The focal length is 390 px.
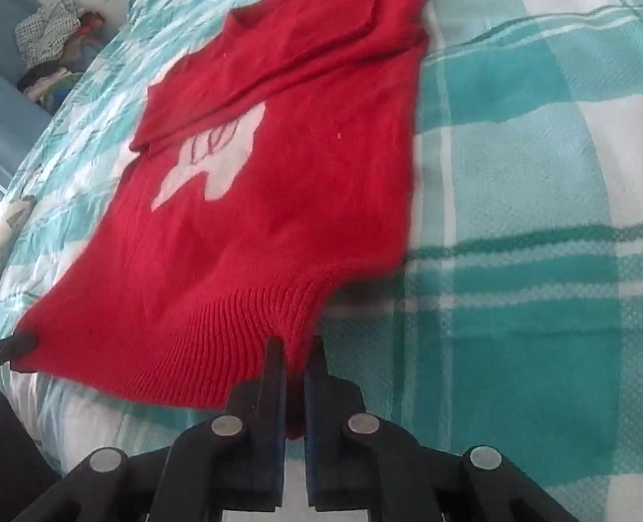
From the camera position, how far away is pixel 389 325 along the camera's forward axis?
158 mm

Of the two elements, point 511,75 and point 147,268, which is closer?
point 511,75

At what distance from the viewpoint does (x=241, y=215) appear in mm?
232

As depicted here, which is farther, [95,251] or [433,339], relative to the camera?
[95,251]

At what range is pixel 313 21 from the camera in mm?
296

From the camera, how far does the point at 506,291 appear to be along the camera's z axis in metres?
0.136

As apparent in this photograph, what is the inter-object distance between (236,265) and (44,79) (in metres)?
2.373

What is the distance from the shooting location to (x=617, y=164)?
0.127 meters

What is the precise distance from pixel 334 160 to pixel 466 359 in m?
0.130

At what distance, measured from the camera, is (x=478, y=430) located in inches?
4.88

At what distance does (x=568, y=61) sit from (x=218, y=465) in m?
0.233

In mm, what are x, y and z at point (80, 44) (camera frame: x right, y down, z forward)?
(-1437, -1309, 1770)

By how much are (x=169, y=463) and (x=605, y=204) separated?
0.165m

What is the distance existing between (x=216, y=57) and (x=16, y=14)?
255.4 centimetres

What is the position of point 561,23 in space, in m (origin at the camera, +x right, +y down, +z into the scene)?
(0.151, -0.141, 0.173)

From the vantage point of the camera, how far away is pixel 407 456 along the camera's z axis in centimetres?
7.0

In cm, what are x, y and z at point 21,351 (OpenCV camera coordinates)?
(-26.3, 8.4, 26.5)

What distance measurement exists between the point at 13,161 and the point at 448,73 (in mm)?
2224

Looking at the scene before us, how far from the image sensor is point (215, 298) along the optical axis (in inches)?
7.37

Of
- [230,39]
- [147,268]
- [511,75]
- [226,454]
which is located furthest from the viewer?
[230,39]

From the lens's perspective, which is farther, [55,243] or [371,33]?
[55,243]

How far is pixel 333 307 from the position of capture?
17.6 centimetres

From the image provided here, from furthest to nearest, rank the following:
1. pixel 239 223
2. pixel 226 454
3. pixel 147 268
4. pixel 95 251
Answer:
pixel 95 251
pixel 147 268
pixel 239 223
pixel 226 454
